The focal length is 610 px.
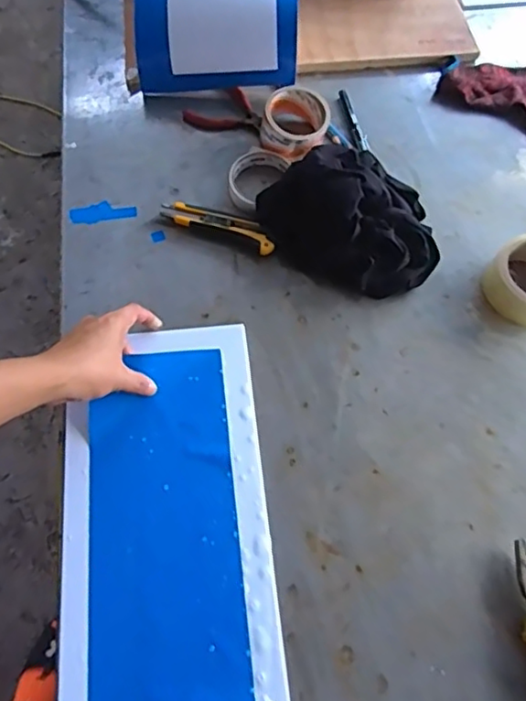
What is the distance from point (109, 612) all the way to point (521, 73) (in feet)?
2.86

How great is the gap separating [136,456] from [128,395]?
6.3 cm

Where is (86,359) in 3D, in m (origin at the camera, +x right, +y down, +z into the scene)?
(-0.166, 0.007, 0.569)

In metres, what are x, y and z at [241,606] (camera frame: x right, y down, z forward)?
(-0.021, 0.233, 0.603)

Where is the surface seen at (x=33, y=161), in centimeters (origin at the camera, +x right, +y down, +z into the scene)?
(-65.7, -53.9, 165.2)

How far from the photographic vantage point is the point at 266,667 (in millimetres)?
586

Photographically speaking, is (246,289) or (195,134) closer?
(246,289)

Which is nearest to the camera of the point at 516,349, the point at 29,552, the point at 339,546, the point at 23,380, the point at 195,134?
the point at 23,380

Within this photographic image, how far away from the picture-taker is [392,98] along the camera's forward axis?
2.789ft

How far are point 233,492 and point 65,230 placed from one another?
1.258ft

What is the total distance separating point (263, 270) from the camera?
741 millimetres

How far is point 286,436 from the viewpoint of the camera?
2.189ft

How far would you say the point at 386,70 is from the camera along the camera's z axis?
34.13 inches

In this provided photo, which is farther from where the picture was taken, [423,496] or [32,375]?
[423,496]

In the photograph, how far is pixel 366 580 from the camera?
0.62 metres

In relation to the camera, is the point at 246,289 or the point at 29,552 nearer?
the point at 246,289

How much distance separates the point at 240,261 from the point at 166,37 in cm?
35.4

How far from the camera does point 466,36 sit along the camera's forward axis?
886mm

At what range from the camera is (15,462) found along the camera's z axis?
1365mm

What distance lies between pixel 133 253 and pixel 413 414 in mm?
378

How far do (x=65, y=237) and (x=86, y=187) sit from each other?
7.5 centimetres

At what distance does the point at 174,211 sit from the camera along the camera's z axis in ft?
2.46

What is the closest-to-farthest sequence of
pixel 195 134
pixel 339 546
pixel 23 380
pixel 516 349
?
pixel 23 380
pixel 339 546
pixel 516 349
pixel 195 134
